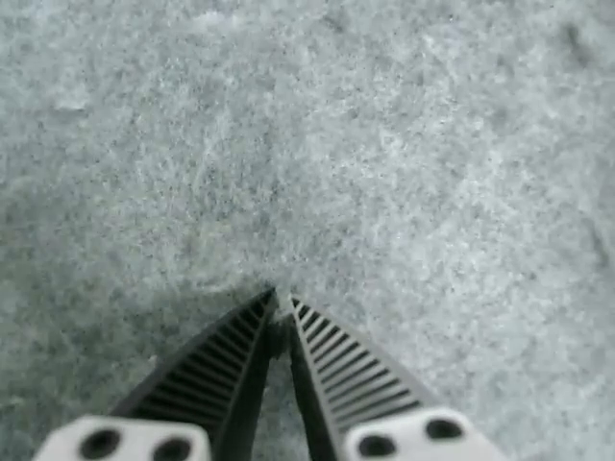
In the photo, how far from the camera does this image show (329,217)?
140 mm

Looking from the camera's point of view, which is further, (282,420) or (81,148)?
(81,148)

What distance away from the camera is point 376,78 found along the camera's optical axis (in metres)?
0.14

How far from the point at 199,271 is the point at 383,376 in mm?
74

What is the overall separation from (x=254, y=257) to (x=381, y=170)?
0.164 feet

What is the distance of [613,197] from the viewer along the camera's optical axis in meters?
0.13

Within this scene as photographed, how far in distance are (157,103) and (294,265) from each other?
0.07 meters

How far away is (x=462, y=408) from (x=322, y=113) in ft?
0.33

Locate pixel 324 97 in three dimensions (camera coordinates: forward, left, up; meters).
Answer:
(0.145, -0.006, 0.045)

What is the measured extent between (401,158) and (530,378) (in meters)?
0.08

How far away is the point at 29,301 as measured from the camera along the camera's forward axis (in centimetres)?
14.7

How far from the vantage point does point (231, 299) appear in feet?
0.46

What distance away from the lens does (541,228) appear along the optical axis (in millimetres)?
133

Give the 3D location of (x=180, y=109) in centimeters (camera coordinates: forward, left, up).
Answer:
(15.0, 4.4, 4.2)

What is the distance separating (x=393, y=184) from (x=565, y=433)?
88 mm

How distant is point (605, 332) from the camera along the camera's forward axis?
12.7 cm

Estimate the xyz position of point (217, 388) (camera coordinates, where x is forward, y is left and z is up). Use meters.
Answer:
(0.092, 0.019, -0.033)

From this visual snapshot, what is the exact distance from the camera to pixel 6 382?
0.14 m

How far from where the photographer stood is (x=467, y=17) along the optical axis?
0.14 meters
